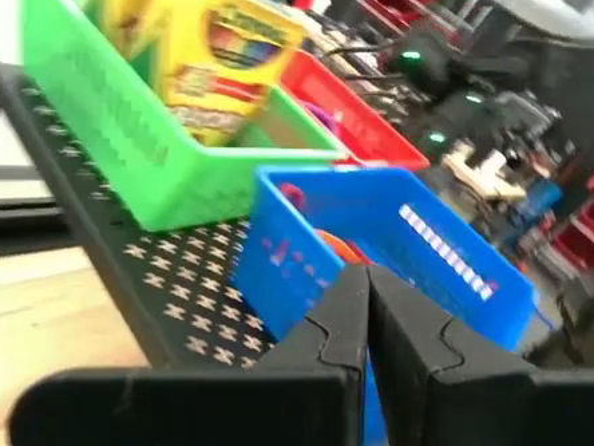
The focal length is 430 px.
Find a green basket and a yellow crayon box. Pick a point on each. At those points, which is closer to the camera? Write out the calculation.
Green basket: at (182, 182), depth ~ 16.5 cm
Yellow crayon box: at (218, 39), depth ~ 19.3 cm
Comparison: 16.5 < 19.3
Closer: green basket
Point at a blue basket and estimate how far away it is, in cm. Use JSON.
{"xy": [372, 206], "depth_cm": 27.8}
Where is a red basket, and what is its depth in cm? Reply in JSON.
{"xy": [375, 145], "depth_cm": 35.3}
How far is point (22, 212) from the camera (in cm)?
30.4
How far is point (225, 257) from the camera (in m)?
0.205
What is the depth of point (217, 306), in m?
0.181
